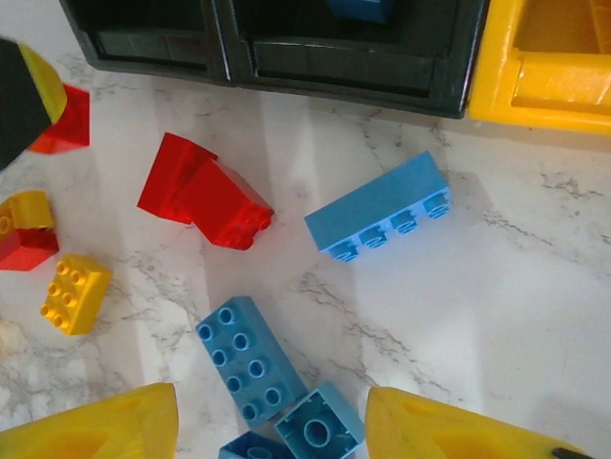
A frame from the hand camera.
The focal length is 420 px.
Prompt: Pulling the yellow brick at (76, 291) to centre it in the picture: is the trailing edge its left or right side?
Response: Left

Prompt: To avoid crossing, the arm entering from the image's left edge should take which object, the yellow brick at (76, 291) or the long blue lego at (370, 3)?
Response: The yellow brick

